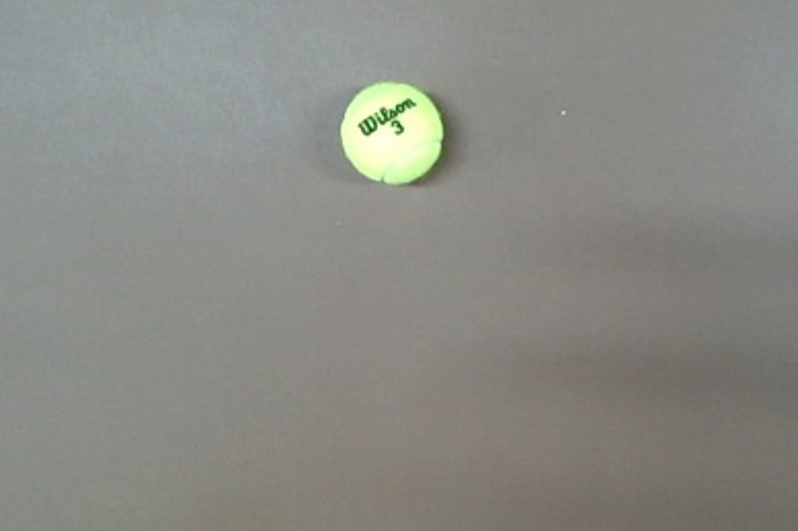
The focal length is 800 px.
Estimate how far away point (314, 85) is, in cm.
57.4
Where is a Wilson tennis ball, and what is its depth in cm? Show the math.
Position in the image: (390, 134)
Opposite edges: (339, 134), (444, 134)
Span in the image = 444 - 339 = 105 px
Real span ≈ 7.0 cm
Distance from the camera = focal length * real span / span in the image = 800 * 7.0 / 105 = 53.3 cm
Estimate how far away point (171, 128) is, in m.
0.577
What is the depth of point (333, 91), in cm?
57.5
